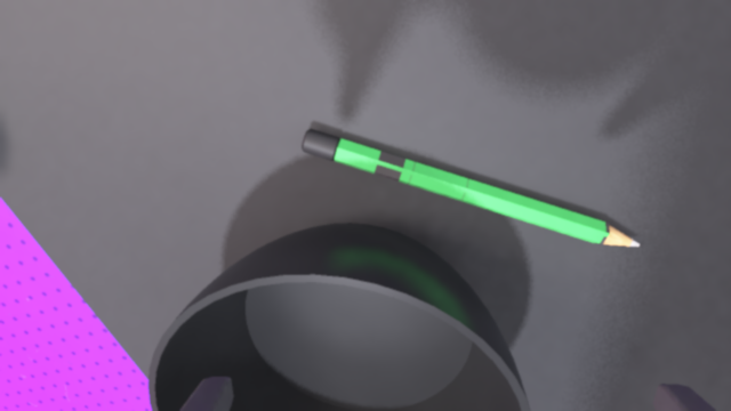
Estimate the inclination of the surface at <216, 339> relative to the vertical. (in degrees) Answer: 16 degrees.
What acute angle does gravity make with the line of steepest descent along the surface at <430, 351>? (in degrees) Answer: 90 degrees.
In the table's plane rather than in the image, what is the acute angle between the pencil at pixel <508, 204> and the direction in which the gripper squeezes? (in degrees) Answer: 16 degrees.
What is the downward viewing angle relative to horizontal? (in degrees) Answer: 64 degrees.
